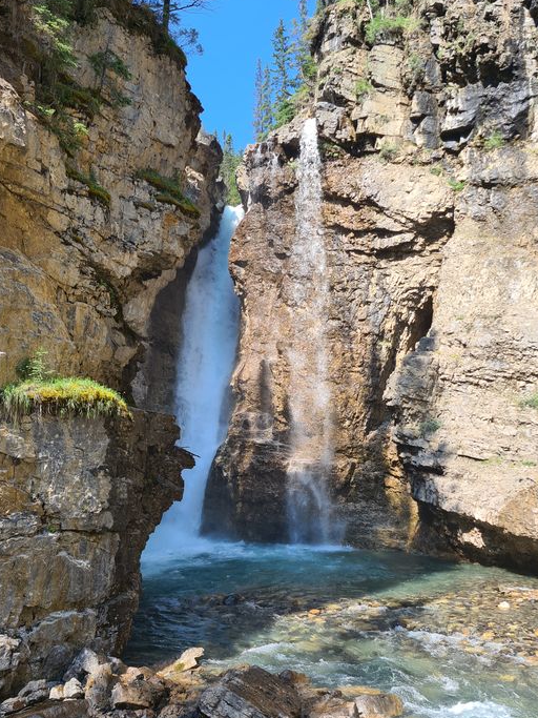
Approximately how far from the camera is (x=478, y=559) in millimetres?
16119

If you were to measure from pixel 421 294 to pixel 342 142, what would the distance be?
713 cm

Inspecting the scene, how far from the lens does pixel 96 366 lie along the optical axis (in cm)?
936

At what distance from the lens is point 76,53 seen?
1031 centimetres

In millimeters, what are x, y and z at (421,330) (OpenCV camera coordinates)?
(5913, -1103, 21845)

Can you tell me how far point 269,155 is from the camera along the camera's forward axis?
24667 millimetres

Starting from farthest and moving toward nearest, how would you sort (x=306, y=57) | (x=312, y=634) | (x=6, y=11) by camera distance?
1. (x=306, y=57)
2. (x=312, y=634)
3. (x=6, y=11)

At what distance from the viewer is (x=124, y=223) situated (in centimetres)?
1030

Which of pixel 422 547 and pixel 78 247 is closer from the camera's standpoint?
pixel 78 247

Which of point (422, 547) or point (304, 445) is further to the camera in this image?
point (304, 445)

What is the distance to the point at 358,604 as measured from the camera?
39.6 feet

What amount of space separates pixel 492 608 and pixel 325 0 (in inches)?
1274

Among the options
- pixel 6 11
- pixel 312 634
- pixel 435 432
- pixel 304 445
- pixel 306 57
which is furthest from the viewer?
pixel 306 57

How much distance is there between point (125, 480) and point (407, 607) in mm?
6888

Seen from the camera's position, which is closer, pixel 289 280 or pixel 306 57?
pixel 289 280

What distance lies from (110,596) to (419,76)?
70.8ft

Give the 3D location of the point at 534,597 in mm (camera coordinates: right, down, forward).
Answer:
(5789, 5202, 12365)

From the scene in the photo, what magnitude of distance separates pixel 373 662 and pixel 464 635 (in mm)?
2152

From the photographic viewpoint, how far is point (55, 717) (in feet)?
20.9

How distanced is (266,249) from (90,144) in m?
14.2

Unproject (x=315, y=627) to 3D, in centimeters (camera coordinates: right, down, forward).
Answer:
(88, 503, 1063)

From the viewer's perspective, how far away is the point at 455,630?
10417 millimetres

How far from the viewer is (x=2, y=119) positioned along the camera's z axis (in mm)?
7484
